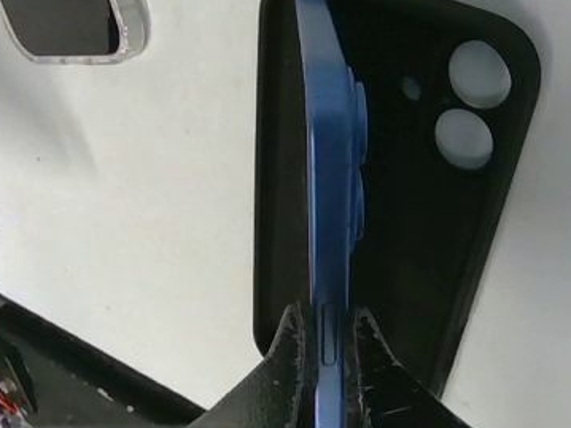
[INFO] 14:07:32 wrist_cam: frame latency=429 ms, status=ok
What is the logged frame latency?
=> 429 ms
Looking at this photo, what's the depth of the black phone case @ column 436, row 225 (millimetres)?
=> 169 mm.
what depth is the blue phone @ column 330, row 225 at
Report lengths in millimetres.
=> 115 mm.
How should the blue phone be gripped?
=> Gently but firmly, without pressing the camera lenses.
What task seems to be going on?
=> Probably fitting a phone into a case.
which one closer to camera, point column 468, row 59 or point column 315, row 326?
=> Point column 315, row 326.
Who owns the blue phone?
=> I can't tell from the photo who owns it.
